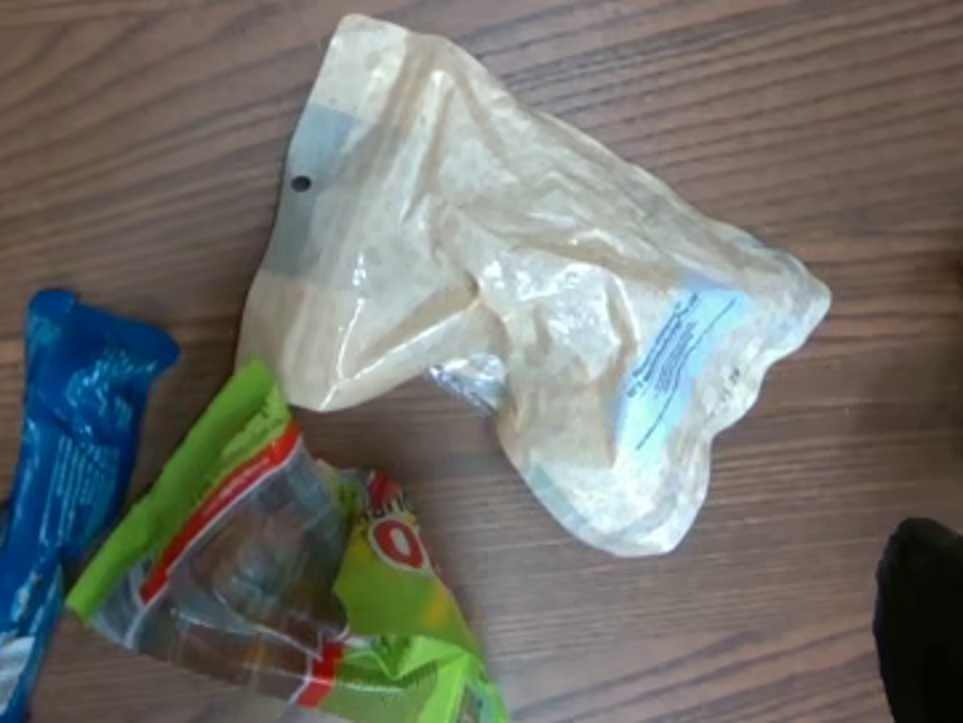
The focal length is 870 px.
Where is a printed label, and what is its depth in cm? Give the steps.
Pixel: (708, 310)
Endpoints: (622, 446), (724, 289)
Apparent size = √((724 − 622)² + (446 − 289)²) = 187 px
Actual size ≈ 7.0 cm
Distance from the camera = focal length × actual size / apparent size = 870 × 7.0 / 187 = 32.6 cm
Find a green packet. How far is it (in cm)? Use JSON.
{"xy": [262, 580], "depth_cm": 29.6}
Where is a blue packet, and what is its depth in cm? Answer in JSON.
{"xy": [97, 356], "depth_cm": 32.0}
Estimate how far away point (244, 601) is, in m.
0.297
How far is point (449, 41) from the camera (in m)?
0.353
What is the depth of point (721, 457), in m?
0.361
